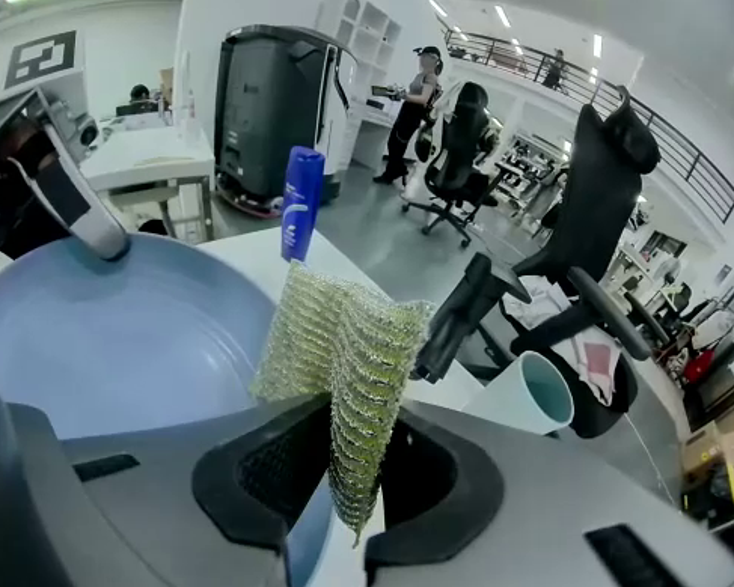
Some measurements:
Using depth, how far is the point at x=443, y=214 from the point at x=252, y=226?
59.4 inches
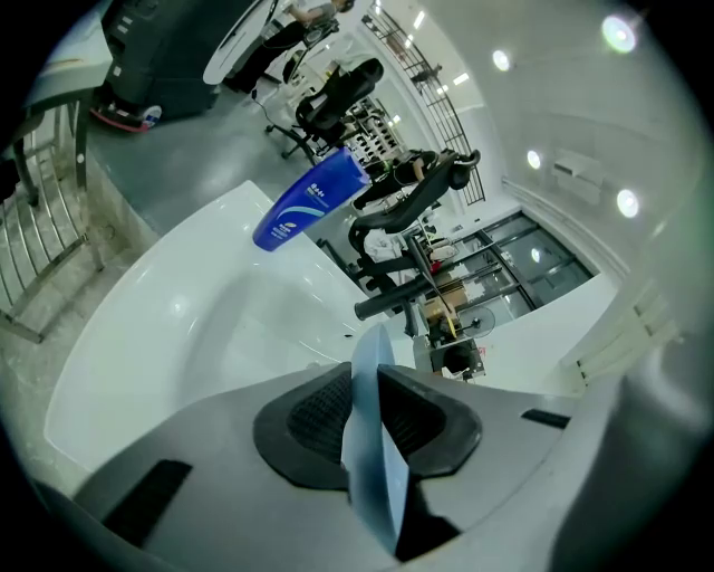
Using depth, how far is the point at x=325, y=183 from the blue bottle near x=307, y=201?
1.2 inches
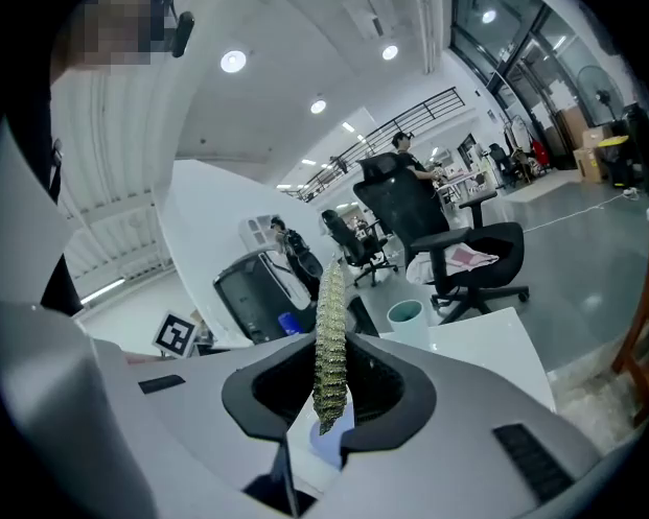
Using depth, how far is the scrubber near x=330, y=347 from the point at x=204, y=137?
217.0 inches
